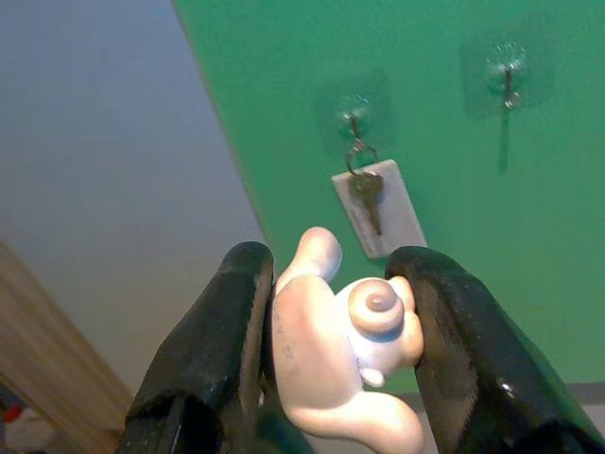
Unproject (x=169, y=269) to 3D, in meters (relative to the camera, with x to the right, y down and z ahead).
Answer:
(-0.133, 0.043, 0.377)

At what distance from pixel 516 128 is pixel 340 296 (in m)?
0.230

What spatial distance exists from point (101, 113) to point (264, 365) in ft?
0.953

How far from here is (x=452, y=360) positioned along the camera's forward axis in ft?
0.226

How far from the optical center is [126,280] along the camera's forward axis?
39.6 cm

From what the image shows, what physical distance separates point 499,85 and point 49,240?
0.417m

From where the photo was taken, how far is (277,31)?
9.57 inches

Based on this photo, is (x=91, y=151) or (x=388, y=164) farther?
(x=91, y=151)

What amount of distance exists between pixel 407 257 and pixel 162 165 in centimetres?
27.0

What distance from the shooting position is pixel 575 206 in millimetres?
274

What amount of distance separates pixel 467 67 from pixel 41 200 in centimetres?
37.4

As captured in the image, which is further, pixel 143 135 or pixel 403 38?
pixel 143 135

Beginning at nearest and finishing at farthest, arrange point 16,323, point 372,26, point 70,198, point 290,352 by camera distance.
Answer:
point 290,352 → point 372,26 → point 70,198 → point 16,323

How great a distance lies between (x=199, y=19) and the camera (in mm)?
247

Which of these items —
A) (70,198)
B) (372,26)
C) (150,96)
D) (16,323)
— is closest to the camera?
(372,26)

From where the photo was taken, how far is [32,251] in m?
0.395

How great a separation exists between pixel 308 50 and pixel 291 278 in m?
0.199

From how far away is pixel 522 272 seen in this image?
0.306 metres

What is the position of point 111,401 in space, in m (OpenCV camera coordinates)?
(-0.408, 0.370, 0.807)

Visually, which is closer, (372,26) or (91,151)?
(372,26)

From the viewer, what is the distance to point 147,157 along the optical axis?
1.029 feet

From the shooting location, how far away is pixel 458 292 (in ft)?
0.240

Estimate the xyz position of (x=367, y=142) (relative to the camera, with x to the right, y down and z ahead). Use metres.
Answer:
(0.043, -0.058, 0.270)
